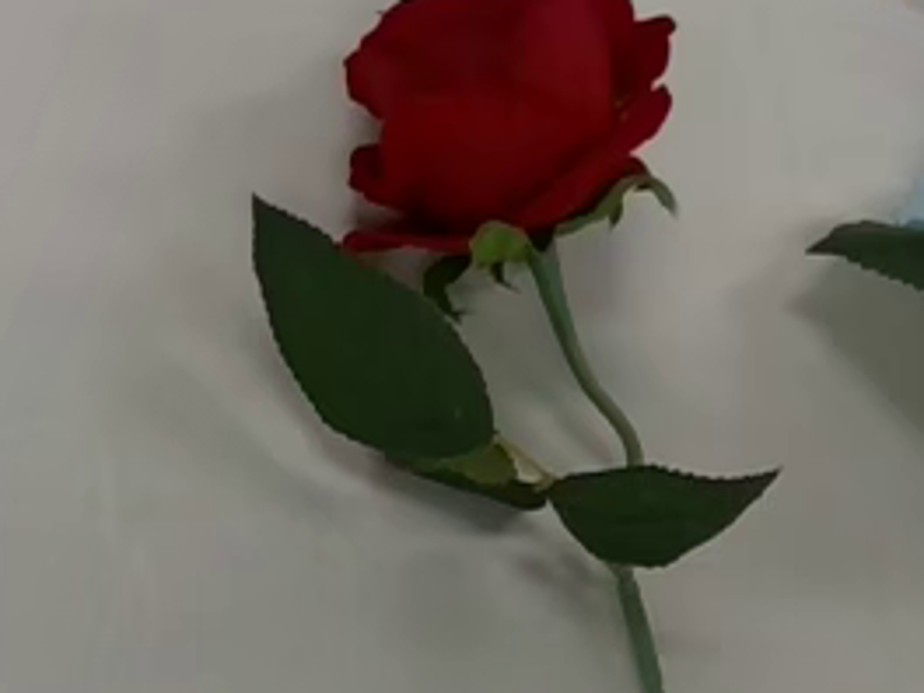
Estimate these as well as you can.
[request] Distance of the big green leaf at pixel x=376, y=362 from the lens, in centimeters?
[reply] 31.1 cm or so.
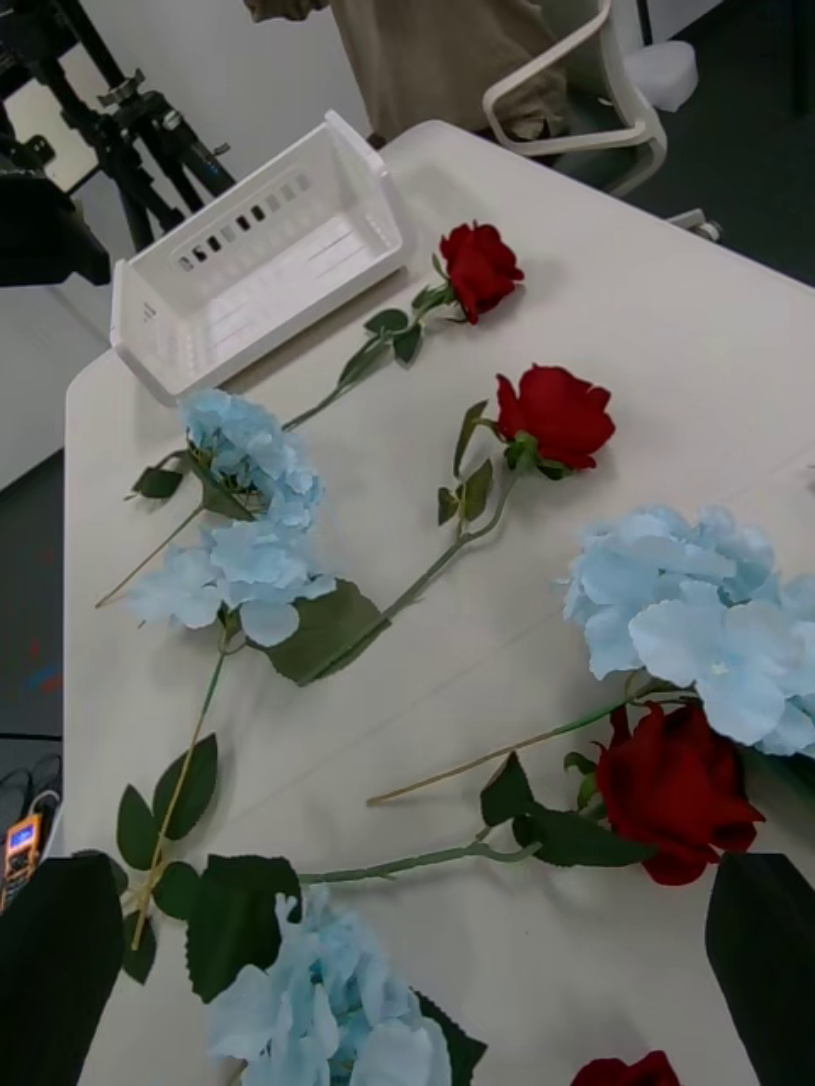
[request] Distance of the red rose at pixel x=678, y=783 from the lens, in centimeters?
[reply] 29.6 cm or so.
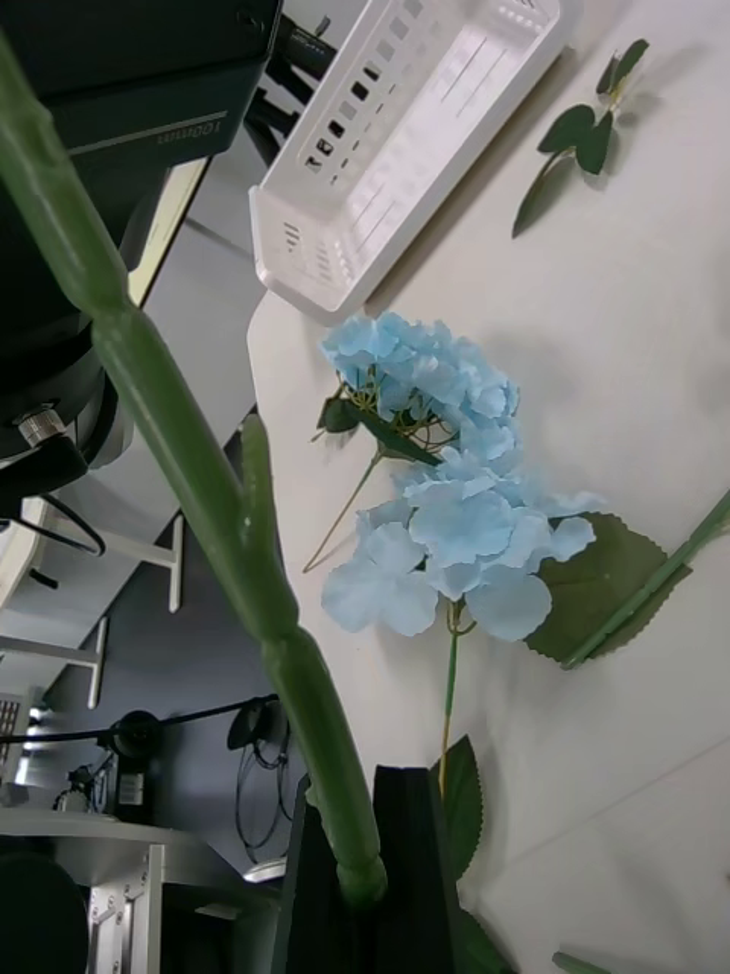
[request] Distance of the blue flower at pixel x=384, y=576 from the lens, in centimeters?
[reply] 31.5 cm or so.
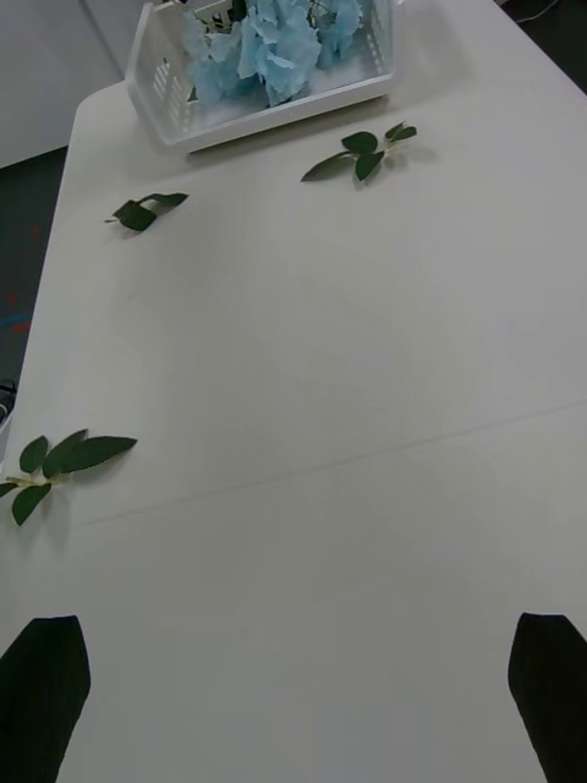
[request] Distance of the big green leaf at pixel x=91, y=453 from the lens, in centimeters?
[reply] 47.5 cm or so.
